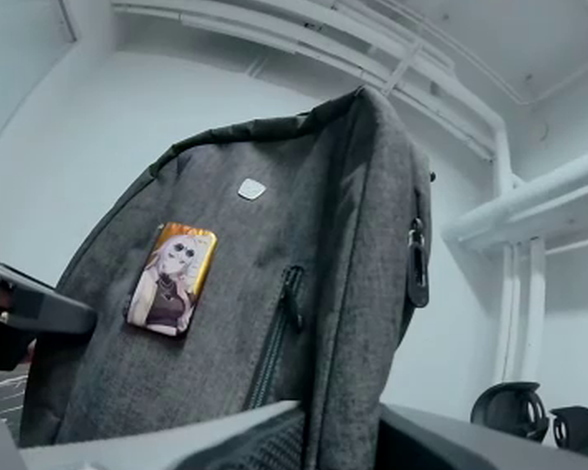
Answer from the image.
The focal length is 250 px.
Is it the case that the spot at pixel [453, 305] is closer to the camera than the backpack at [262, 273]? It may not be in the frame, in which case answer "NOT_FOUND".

no

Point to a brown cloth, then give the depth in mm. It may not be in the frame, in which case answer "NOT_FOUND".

NOT_FOUND

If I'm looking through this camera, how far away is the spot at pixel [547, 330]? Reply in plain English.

The scene depth at the spot at pixel [547, 330] is 882 mm.

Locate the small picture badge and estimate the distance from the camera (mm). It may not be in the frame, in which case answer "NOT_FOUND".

[173, 280], 157 mm

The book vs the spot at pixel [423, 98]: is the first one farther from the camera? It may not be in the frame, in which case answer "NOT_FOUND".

NOT_FOUND

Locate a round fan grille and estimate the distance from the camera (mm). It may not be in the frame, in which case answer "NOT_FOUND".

NOT_FOUND

